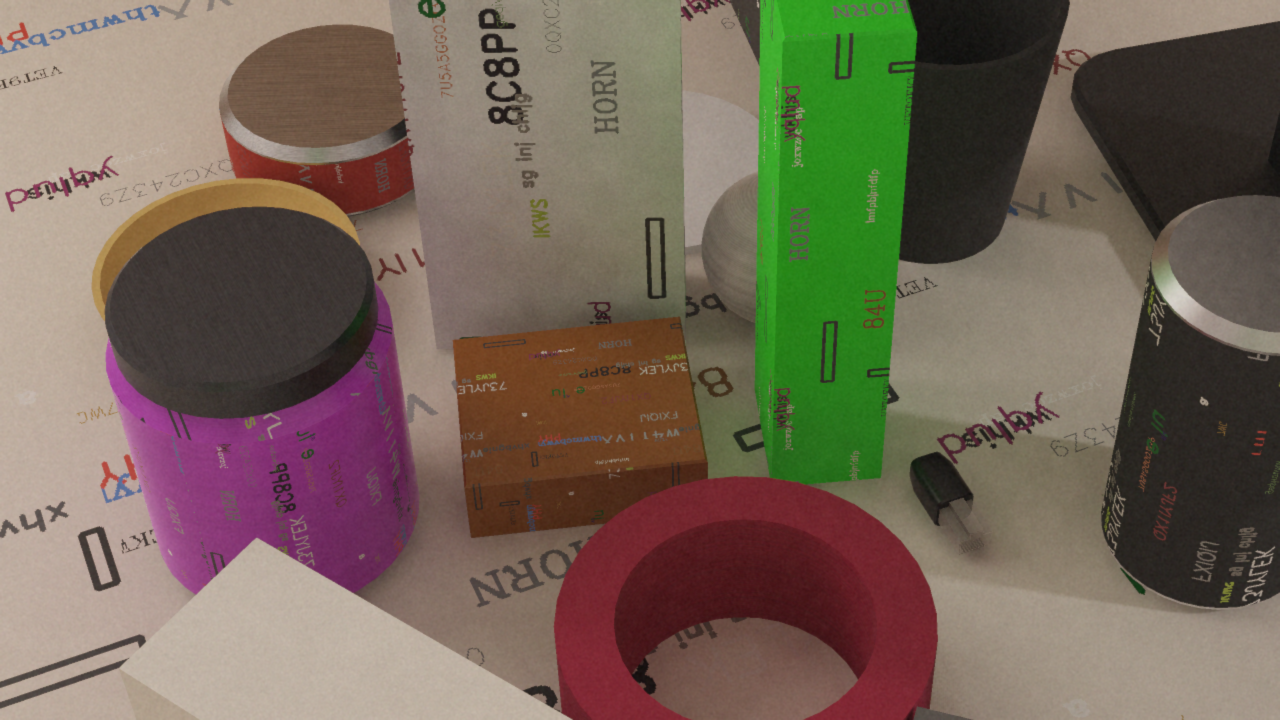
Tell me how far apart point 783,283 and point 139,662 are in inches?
8.61

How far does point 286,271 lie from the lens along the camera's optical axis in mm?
631

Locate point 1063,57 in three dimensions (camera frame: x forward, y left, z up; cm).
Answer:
(86.6, -17.5, 12.5)

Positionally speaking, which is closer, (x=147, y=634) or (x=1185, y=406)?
(x=1185, y=406)

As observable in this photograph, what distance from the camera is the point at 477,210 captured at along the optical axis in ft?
2.322

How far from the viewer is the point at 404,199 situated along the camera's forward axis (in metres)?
0.815

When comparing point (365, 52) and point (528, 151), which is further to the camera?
point (365, 52)

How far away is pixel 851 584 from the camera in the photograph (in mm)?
626

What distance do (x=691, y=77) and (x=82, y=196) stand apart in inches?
9.78

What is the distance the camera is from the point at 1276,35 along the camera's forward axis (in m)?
0.856

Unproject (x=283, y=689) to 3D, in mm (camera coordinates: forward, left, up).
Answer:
(565, 96, -89)

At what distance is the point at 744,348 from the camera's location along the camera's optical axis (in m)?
0.752

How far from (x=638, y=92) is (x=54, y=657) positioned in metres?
0.258

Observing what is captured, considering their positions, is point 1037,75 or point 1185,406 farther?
point 1037,75

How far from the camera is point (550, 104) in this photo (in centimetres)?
67.5

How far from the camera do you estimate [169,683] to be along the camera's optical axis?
1.863 ft

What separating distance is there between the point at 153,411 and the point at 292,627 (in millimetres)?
83
